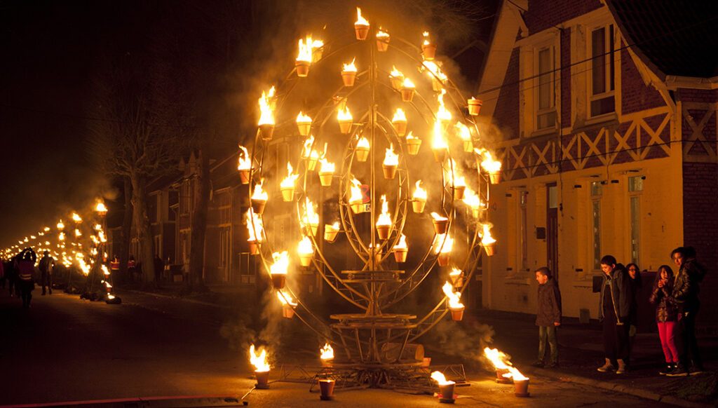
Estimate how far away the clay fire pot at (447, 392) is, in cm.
981.2
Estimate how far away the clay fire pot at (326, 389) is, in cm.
997.7
